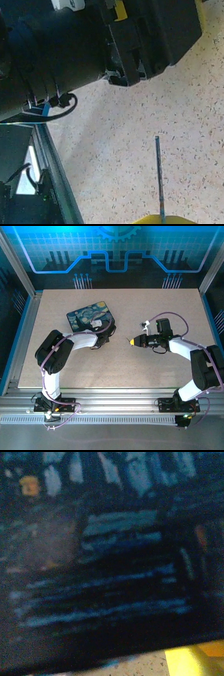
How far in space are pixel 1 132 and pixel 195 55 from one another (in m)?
0.649

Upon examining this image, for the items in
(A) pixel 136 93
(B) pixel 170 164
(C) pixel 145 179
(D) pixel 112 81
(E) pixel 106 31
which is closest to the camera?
(E) pixel 106 31

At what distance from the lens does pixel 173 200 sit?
0.243 meters

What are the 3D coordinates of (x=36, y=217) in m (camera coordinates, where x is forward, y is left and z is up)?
(0.502, 0.125, -0.177)

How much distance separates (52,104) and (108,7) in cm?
7.7

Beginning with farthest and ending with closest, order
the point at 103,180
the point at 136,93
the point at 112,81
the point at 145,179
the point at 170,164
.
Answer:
1. the point at 103,180
2. the point at 136,93
3. the point at 145,179
4. the point at 170,164
5. the point at 112,81

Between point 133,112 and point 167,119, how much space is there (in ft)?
0.230

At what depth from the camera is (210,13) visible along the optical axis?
9.69 inches

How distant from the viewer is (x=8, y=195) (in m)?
0.496

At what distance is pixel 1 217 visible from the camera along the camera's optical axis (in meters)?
0.468

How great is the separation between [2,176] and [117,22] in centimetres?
75.5

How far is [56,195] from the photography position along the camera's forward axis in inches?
20.51

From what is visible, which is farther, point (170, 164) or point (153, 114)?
point (153, 114)

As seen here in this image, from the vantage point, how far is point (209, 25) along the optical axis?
0.801 feet

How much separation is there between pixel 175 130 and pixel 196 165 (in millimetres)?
44

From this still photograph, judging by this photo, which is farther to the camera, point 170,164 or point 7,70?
point 170,164

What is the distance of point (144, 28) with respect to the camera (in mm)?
197

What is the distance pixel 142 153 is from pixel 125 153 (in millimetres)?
36

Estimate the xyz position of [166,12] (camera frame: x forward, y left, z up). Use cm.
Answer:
(19.3, -3.7, 6.7)

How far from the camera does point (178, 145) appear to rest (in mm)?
253

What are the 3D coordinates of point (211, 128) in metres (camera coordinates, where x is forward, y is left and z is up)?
(0.219, -0.079, -0.013)

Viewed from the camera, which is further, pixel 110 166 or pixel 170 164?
pixel 110 166

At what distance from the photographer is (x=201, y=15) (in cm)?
21.0
